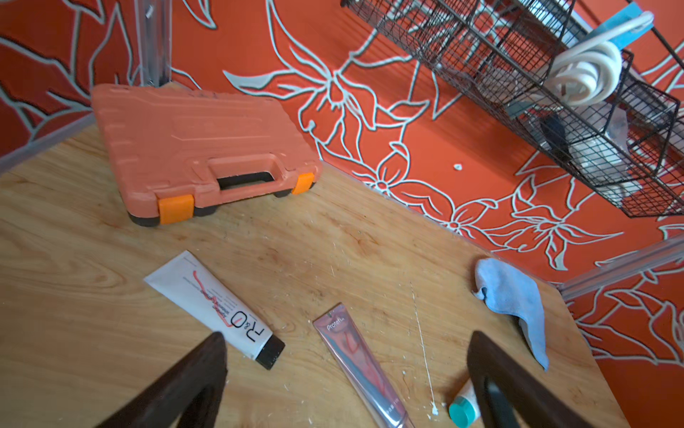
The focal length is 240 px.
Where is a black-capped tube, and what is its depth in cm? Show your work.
Pixel: (217, 307)
Opposite edges: (164, 264), (281, 350)
Apparent size = sqrt((281 - 164)^2 + (350 - 264)^2) = 145 px
Actual size ≈ 16.0 cm
Depth = focal length * actual size / apparent size = 240 * 16.0 / 145 = 26.5 cm
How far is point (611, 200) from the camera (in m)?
0.388
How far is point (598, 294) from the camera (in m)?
0.689
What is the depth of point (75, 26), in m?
0.291
